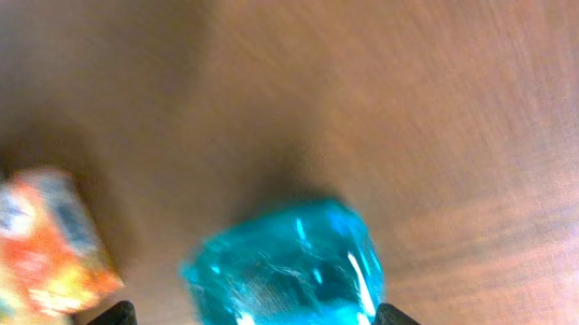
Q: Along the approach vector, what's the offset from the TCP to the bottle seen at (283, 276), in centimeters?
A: 5.2 cm
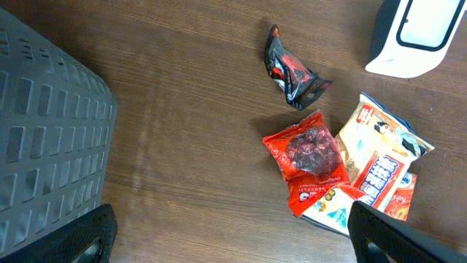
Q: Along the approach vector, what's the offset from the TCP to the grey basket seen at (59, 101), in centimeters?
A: 13.7 cm
